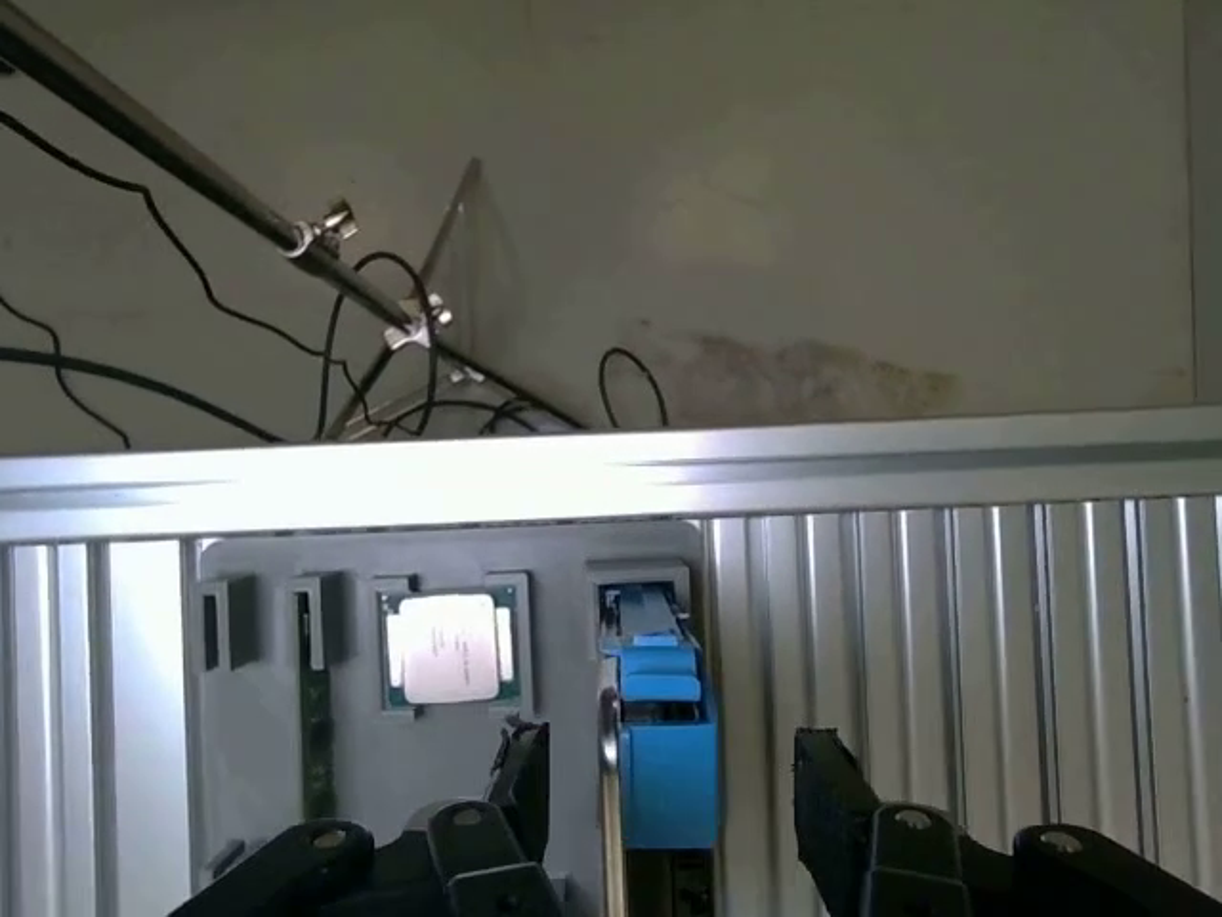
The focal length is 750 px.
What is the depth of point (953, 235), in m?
1.182
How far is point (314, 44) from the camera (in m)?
1.190
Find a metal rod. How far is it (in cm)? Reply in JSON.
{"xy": [31, 48], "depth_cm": 27.2}
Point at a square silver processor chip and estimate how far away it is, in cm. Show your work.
Position in the image: (443, 658)
Edge pixels: (388, 651), (497, 646)
Apparent size = √((497 − 388)² + (651 − 646)²) = 109 px
Actual size ≈ 4.3 cm
Distance = focal length × actual size / apparent size = 750 × 4.3 / 109 = 29.6 cm
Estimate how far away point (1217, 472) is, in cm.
31.9
